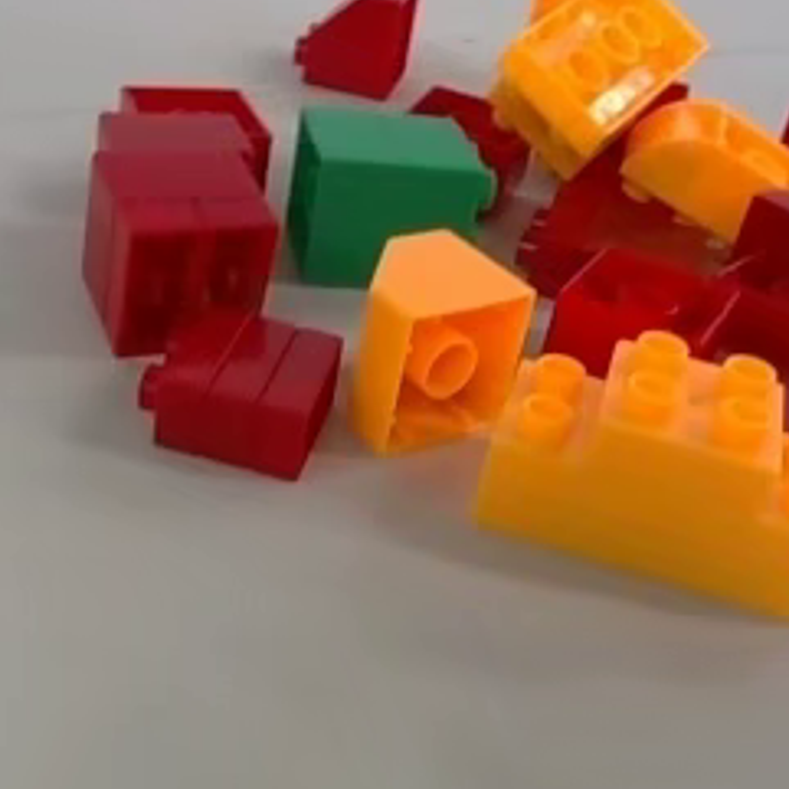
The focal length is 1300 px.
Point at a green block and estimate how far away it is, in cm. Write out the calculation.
Position in the image: (374, 178)
Opposite edges: (292, 192), (478, 211)
Apparent size = sqrt((478 - 292)**2 + (211 - 192)**2) = 187 px
Real size ~ 4.1 cm
Distance = focal length * real size / apparent size = 1300 * 4.1 / 187 = 28.5 cm
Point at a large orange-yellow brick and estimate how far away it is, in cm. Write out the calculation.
Position in the image: (600, 57)
Opposite edges: (546, 13), (636, 117)
Apparent size = sqrt((636 - 546)**2 + (117 - 13)**2) = 138 px
Real size ~ 3.4 cm
Distance = focal length * real size / apparent size = 1300 * 3.4 / 138 = 32.0 cm
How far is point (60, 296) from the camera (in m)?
0.272
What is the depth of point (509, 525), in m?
0.225
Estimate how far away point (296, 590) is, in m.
0.207
